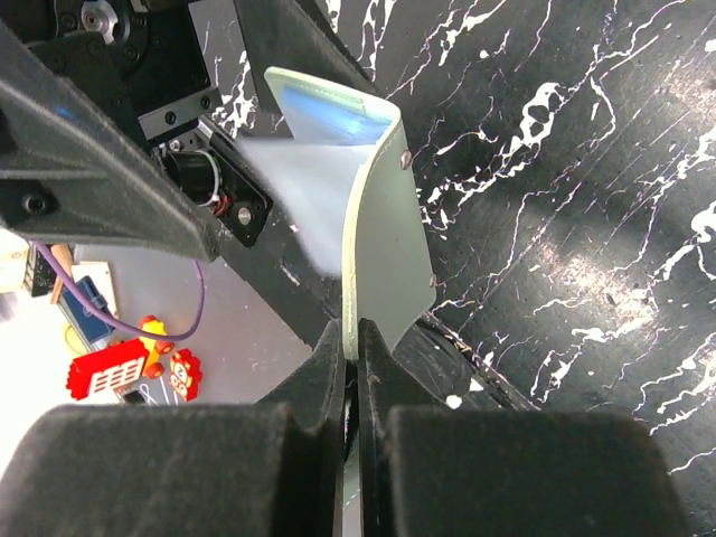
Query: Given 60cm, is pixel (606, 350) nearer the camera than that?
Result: Yes.
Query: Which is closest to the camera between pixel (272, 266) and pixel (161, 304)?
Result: Pixel (272, 266).
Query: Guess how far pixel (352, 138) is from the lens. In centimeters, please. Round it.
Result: 15cm.
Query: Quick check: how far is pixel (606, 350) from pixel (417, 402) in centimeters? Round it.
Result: 29cm.
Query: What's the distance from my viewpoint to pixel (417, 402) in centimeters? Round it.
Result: 8cm.
